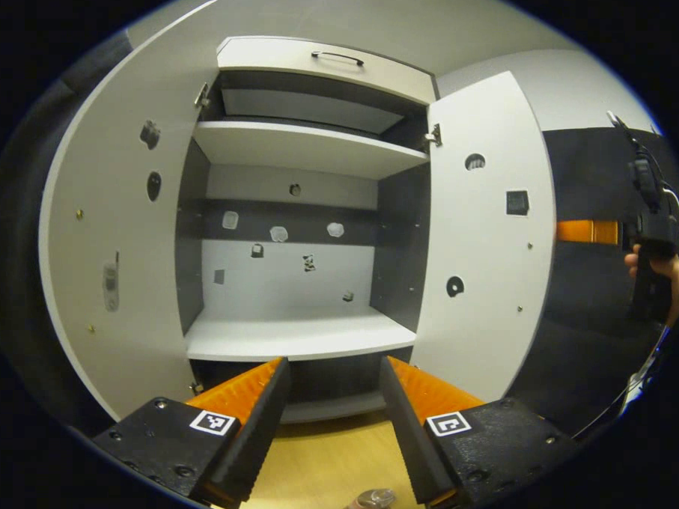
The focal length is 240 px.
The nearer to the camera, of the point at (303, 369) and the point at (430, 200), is the point at (430, 200).
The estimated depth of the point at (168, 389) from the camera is 20.4 cm.
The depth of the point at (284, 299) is 66.8 cm.
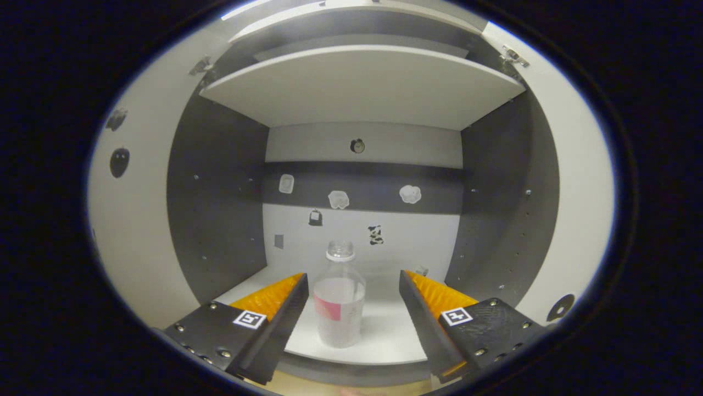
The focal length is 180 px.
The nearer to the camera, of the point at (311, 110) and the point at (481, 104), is the point at (481, 104).
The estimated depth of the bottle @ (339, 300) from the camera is 14.6 cm.
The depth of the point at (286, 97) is 24.1 cm.
